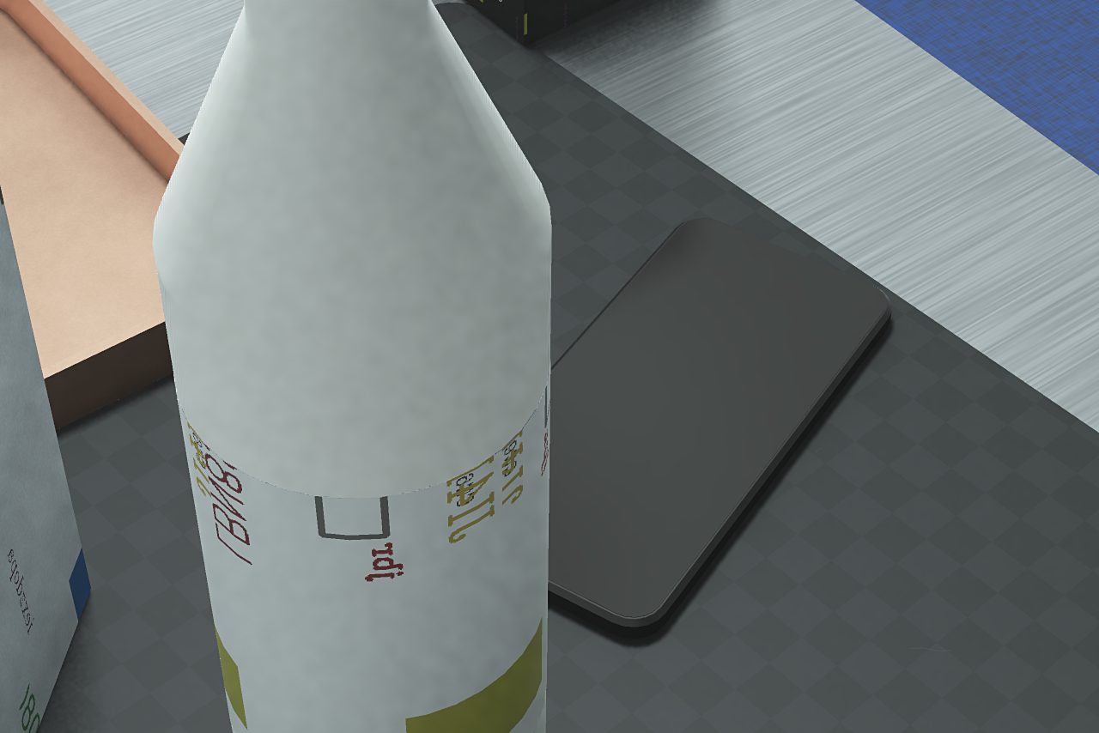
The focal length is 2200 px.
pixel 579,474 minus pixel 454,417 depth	202 mm
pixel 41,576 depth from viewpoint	550 mm
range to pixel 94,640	581 mm
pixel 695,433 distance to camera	624 mm
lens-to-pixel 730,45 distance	765 mm
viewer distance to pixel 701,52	761 mm
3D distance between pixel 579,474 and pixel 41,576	151 mm
